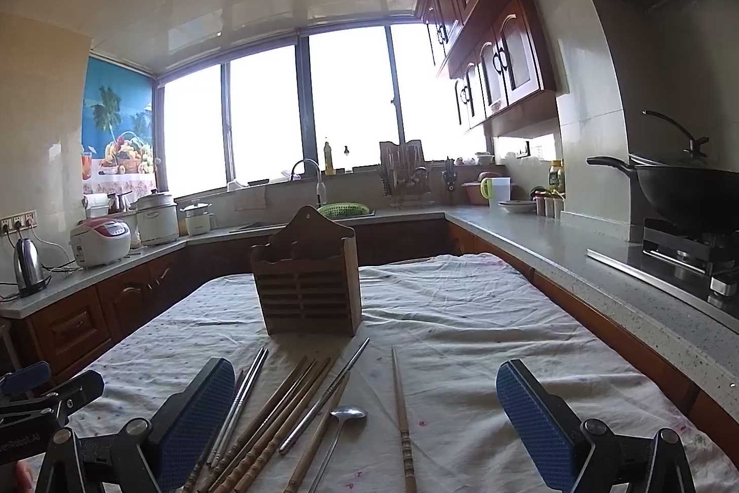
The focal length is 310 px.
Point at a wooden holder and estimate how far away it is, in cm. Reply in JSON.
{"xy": [307, 276], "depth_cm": 43.0}
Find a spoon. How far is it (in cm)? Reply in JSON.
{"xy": [317, 475], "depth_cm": 20.3}
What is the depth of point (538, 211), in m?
1.106
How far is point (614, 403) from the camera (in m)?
0.207
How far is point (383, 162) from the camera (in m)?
1.772
